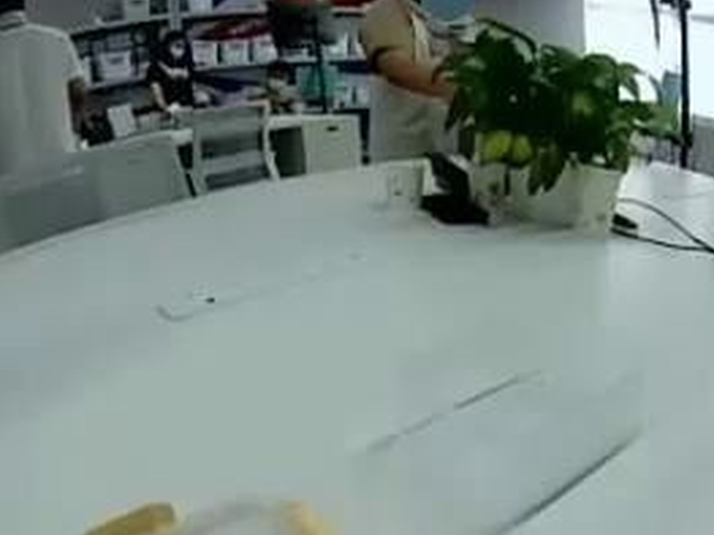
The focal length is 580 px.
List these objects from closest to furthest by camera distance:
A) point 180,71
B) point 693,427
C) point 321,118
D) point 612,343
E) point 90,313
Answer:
point 693,427 → point 612,343 → point 90,313 → point 321,118 → point 180,71

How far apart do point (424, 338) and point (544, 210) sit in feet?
1.555

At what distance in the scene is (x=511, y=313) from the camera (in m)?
0.577

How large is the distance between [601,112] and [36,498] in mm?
850

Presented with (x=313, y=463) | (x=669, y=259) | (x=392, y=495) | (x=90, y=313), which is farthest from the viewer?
(x=669, y=259)

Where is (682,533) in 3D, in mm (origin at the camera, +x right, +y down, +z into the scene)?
(203, 142, 280)

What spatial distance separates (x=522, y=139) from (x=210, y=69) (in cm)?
536.3

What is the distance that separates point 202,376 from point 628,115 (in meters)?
0.718

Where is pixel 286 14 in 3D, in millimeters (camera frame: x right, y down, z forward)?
(-508, -2141, 4452)

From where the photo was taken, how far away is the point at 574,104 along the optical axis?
797 millimetres

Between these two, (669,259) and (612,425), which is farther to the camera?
(669,259)

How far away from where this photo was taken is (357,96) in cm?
566.3

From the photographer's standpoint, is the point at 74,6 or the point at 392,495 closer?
the point at 392,495

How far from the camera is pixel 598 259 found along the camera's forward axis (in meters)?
0.754

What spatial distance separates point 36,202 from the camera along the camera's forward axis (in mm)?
1057

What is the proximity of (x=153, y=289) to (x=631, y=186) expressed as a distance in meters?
1.151

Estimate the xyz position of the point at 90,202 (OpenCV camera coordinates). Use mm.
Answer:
(-545, -162, 1119)

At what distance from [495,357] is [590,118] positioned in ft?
1.637

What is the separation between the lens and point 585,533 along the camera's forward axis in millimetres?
287

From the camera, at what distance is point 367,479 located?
33.6 centimetres

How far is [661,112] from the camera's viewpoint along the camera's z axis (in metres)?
0.793

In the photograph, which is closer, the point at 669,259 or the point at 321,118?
the point at 669,259

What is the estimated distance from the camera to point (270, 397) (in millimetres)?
430
